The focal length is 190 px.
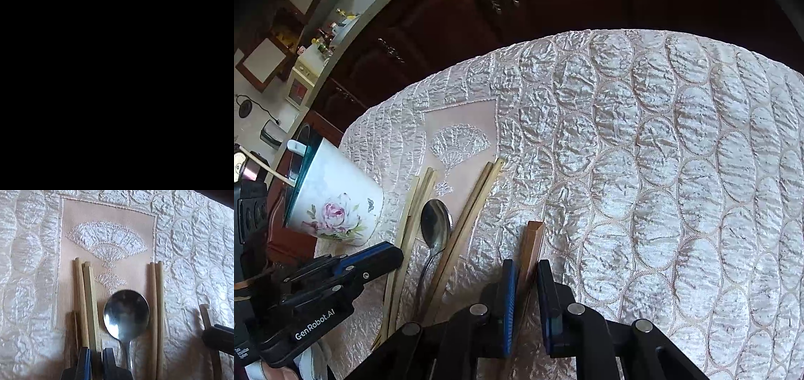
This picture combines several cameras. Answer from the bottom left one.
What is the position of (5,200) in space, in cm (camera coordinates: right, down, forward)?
(-10.8, -9.0, 15.2)

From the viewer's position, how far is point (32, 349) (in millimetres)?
123

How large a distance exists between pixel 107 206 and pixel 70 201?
0.124 feet

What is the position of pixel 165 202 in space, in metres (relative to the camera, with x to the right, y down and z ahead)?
(0.056, -0.095, 0.195)

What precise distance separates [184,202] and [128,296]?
0.141 meters

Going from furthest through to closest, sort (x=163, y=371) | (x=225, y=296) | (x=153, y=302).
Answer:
(x=225, y=296)
(x=153, y=302)
(x=163, y=371)

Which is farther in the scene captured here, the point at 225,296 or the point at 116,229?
the point at 225,296

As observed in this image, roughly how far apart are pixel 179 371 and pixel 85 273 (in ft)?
0.392

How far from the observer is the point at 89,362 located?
0.331 ft

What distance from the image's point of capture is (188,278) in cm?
19.9

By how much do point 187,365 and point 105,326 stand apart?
83 millimetres

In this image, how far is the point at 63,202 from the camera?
17.0cm

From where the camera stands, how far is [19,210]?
158 mm

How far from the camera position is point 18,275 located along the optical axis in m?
0.149

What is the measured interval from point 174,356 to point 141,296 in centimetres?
6.0

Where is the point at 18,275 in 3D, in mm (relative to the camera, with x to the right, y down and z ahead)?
(-85, -10, 149)

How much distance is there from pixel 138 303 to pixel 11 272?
11.4 centimetres

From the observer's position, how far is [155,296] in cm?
17.1

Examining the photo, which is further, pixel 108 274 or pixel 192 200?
pixel 192 200

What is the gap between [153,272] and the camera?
0.184 metres

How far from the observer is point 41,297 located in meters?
0.144

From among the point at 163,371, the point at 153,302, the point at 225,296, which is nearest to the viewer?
the point at 163,371

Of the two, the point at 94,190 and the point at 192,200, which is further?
the point at 192,200
